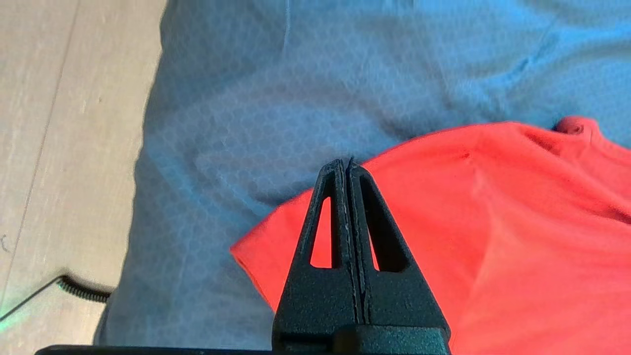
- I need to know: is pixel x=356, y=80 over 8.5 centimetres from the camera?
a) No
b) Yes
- b) Yes
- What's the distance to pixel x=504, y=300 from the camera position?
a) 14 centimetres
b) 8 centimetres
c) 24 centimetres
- c) 24 centimetres
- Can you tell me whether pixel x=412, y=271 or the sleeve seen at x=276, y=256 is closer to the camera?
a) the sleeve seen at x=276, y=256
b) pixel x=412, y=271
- b) pixel x=412, y=271
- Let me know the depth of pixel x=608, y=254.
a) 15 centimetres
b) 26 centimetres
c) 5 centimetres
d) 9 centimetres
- b) 26 centimetres
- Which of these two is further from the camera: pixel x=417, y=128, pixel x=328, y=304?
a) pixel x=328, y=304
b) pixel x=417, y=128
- b) pixel x=417, y=128
